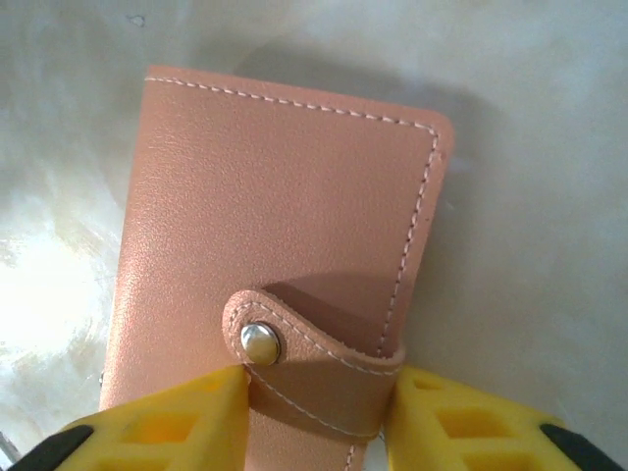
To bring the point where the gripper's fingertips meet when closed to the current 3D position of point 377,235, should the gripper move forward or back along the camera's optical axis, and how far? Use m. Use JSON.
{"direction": "back", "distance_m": 0.019}

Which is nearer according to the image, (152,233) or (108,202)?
(152,233)

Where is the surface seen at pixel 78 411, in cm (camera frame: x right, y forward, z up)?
(-8.8, 14.3, -6.5)

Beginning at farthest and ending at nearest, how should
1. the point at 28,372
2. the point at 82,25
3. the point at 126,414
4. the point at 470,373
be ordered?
the point at 28,372
the point at 82,25
the point at 470,373
the point at 126,414

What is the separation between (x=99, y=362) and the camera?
13.6 cm

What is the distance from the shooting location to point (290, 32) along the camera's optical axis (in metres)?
0.097

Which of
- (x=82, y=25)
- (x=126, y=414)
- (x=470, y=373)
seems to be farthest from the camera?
(x=82, y=25)

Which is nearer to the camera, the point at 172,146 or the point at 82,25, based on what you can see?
the point at 172,146

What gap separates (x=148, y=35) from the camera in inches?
4.47

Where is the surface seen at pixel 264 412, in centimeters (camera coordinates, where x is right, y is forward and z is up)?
(-1.1, 8.7, -3.9)

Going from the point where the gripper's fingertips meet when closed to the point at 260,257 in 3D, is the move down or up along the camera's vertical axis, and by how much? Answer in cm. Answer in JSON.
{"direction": "up", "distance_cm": 3.2}

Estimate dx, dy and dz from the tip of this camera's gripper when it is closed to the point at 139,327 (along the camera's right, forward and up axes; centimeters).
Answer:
(-4.4, 0.3, 1.3)

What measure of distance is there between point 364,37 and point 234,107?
3.6 cm

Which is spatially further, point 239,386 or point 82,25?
point 82,25

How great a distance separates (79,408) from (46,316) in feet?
0.121

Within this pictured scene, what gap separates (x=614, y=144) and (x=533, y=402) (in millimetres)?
57

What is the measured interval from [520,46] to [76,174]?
0.445 ft

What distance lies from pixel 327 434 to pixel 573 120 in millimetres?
82

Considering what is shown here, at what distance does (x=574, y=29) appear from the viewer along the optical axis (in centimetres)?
7.5

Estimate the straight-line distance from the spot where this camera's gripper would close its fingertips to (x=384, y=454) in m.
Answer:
0.027

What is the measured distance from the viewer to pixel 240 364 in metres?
0.087

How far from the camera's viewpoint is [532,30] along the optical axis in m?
0.078

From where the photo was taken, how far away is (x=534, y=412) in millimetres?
67

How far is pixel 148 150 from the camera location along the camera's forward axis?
89 mm

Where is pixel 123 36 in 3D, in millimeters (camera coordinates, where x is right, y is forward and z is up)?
(-59, 117, 62)

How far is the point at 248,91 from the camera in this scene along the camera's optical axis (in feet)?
0.258
